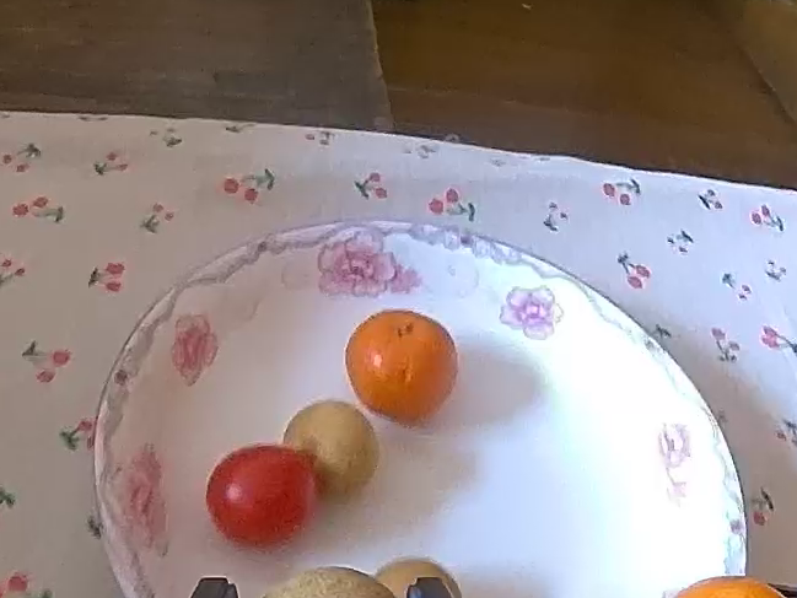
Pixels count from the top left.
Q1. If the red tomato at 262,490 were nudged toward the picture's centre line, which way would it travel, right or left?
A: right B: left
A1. A

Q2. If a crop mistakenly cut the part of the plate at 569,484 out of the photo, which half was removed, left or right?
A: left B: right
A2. B

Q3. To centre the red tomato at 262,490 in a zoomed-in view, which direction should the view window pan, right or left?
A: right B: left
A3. B

